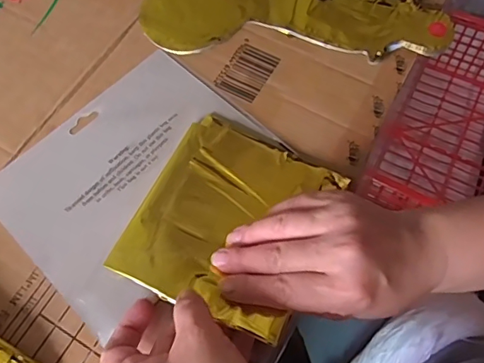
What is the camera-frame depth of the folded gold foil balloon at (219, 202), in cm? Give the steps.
Opposite edges: (121, 233), (288, 317)
Physical span parallel to the image plane ~ 13.5 cm
Span in the image = sqrt((288 - 121)**2 + (317 - 233)**2) = 187 px
Focal length ~ 480 px
Depth = focal length * physical span / span in the image = 480 * 13.5 / 187 = 34.7 cm
